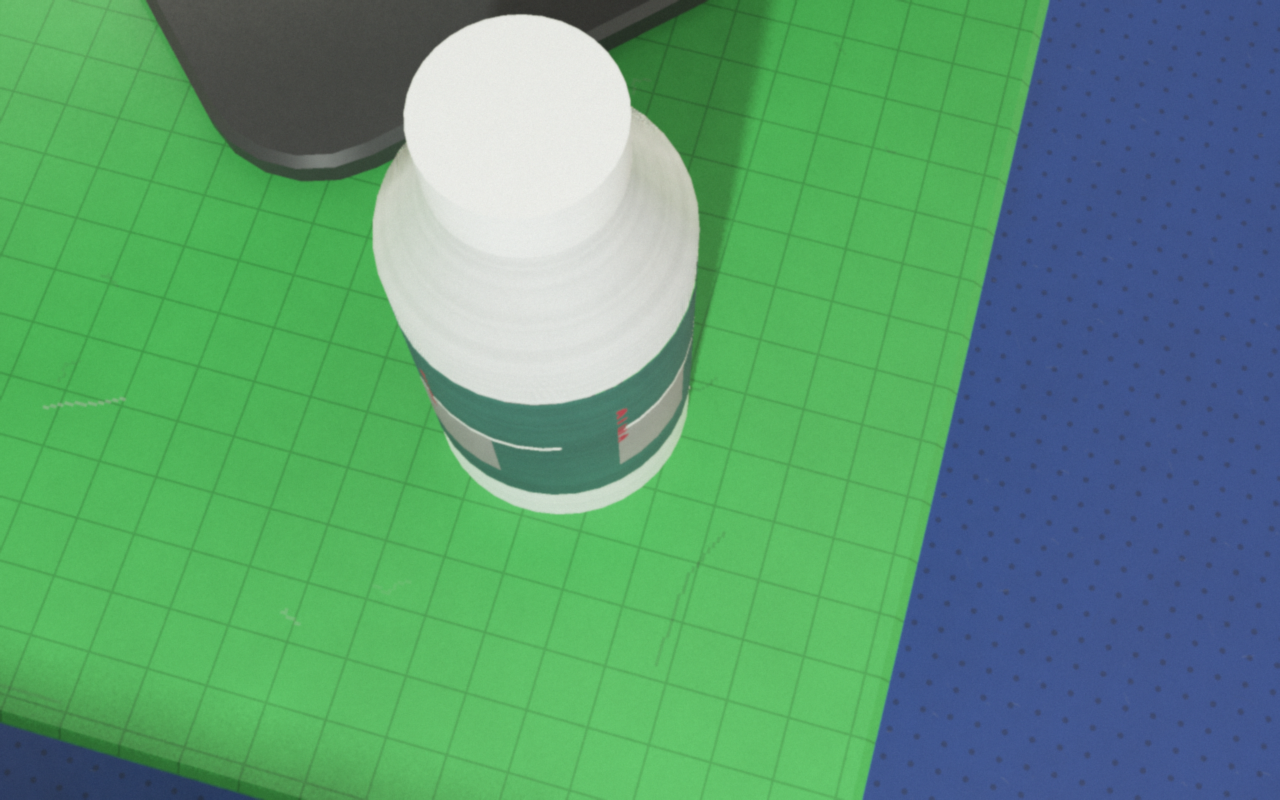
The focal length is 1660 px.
Which is farther out, point (1102, 498) or the bottle at (541, 264)? Reply in plain English.
I think point (1102, 498).
Find the depth of point (602, 475). I need it in meters. Reply in plain English.
Depth: 0.302 m.
I'm trying to tell which is farther from the camera, point (463, 290) or point (982, 492). Reply in plain English.
Probably point (982, 492).
Find the distance between point (265, 38) and the camera. I need it in meters. Reply in plain English.
Roughly 0.345 m.
Quick one: depth of point (170, 409) (meters)? Reply in plain English.
Its depth is about 0.330 m.
For this image, determine the depth of point (576, 330). I need it in meters. Reply in plain English.
That's 0.240 m.
Roughly how far is point (576, 330) from the bottle at (541, 264) in the actual scene (meters)? Reply in plain English.
Roughly 0.014 m.
